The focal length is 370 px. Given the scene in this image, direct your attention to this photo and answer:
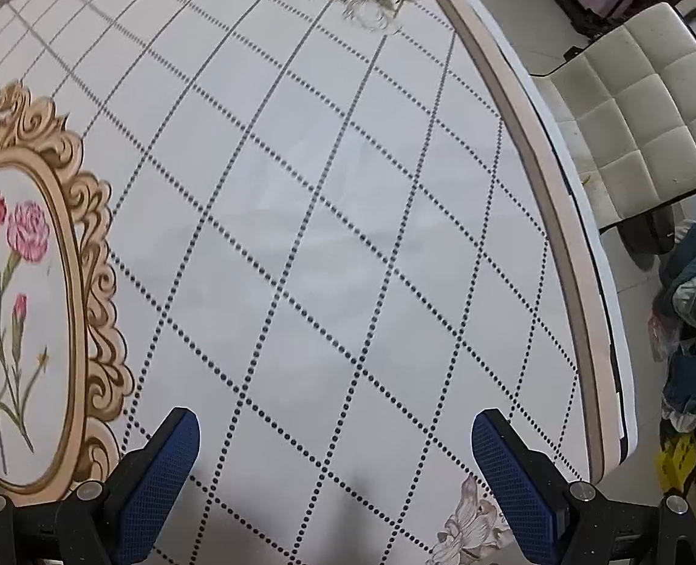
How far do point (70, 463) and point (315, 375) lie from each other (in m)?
0.159

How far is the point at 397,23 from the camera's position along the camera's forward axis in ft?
0.876

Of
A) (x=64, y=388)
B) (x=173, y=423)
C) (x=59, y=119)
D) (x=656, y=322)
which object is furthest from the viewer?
(x=656, y=322)

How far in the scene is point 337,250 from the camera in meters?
0.214

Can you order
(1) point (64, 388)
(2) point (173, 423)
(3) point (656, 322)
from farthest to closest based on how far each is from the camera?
1. (3) point (656, 322)
2. (1) point (64, 388)
3. (2) point (173, 423)

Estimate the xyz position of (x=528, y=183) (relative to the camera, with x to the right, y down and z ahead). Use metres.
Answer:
(0.140, -0.078, 0.260)

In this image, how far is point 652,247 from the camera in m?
1.213

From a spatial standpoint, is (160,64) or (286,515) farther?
(160,64)

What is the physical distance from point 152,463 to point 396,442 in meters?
0.153

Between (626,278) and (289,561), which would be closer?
(289,561)

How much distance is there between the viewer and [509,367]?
22.6 centimetres

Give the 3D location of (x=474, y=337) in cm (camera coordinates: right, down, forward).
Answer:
(7.9, 3.4, 22.3)

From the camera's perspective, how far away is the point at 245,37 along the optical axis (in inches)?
9.12

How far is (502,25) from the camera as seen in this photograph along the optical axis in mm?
1371

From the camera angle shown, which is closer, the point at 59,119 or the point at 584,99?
the point at 59,119

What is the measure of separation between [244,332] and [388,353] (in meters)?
0.081

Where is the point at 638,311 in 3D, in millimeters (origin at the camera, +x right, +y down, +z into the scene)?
(1200, 92, 1204)

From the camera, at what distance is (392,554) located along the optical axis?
0.185m

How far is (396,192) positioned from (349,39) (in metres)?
0.139

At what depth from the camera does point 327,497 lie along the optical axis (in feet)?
0.607

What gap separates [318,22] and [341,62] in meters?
0.051

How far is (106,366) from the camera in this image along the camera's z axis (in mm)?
171

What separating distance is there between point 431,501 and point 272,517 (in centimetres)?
9.6
